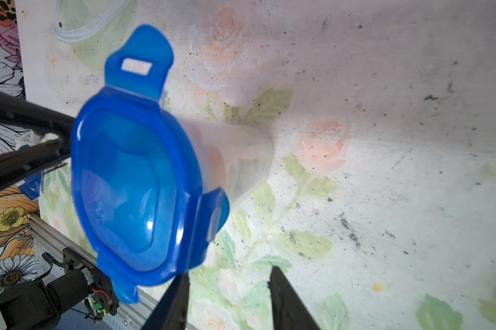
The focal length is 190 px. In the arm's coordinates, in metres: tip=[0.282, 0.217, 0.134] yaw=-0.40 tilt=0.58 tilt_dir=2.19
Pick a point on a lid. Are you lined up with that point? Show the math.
Lid: pixel (137, 131)
Spot straight below the gripper: (288, 195)
Error right in the picture ≈ -0.039 m
Error up in the picture ≈ 0.065 m
Picture right, in the arm's axes = (cos(yaw), sin(yaw)) = (cos(-0.40), sin(-0.40)) = (0.921, -0.389)
Picture up, in the arm's axes = (-sin(yaw), cos(yaw)) = (0.389, 0.921)
Move = error right × picture right + error up × picture up = -0.039 × (0.921, -0.389) + 0.065 × (0.389, 0.921) = (-0.011, 0.075) m
Goal = tip + move = (0.282, 0.217) + (-0.011, 0.075) = (0.271, 0.292) m
Length of the move = √((-0.011)² + 0.075²) = 0.076 m
Lined up (within 0.02 m)? 0.076 ≥ 0.02, so no
